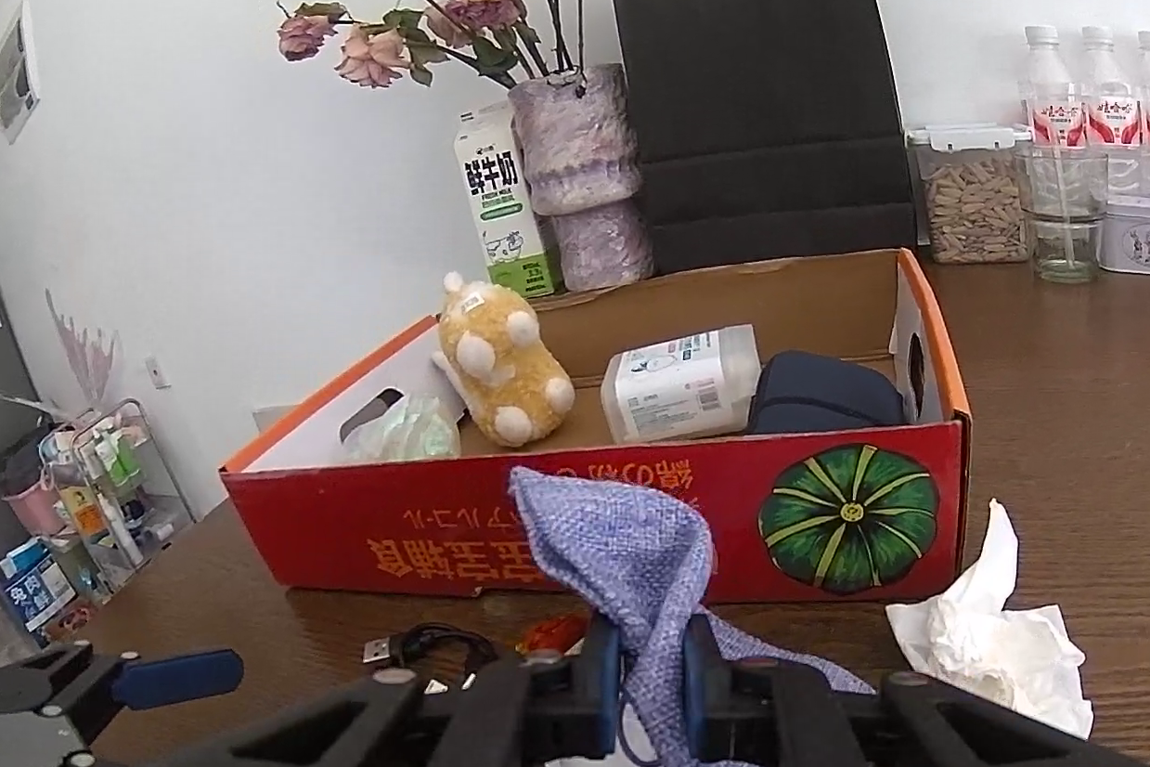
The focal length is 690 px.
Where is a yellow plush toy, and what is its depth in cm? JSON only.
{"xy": [516, 392], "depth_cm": 38.5}
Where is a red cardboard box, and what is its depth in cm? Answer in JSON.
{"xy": [413, 526], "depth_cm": 27.0}
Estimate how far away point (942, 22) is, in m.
0.545
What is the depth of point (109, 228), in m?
1.187
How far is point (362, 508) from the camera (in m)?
0.273
